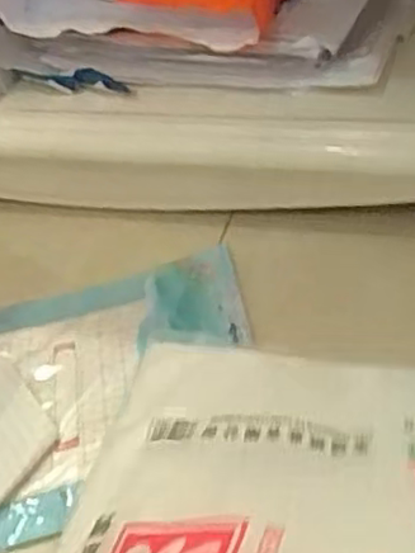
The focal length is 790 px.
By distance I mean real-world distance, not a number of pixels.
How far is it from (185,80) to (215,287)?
0.557 ft

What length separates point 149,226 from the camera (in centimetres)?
71.6

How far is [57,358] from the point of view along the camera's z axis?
0.62 m

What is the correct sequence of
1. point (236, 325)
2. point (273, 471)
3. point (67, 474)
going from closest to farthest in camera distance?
point (273, 471)
point (67, 474)
point (236, 325)

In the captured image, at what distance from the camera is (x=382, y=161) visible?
57.5cm

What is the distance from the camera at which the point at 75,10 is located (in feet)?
2.05

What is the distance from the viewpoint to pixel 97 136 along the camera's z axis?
2.137 feet

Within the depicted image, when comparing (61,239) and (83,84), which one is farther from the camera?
(61,239)

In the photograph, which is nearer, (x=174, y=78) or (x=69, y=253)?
(x=174, y=78)

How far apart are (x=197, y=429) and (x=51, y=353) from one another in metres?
0.15

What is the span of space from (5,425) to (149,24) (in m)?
0.31

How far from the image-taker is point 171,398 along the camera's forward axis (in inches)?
21.58

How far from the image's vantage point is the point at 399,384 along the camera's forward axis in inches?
20.48

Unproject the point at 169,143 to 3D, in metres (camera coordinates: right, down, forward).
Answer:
(-0.030, -0.105, 0.628)

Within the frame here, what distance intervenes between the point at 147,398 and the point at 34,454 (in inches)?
3.22

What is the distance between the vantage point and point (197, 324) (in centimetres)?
60.8

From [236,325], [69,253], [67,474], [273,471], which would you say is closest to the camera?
[273,471]

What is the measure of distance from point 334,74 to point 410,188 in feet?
0.35

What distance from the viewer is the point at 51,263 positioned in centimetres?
71.9

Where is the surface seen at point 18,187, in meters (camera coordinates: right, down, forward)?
(-0.171, -0.084, 0.748)

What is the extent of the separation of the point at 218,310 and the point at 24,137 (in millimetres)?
222

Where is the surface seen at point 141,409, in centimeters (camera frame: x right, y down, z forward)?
(-4.2, 8.5, 54.2)
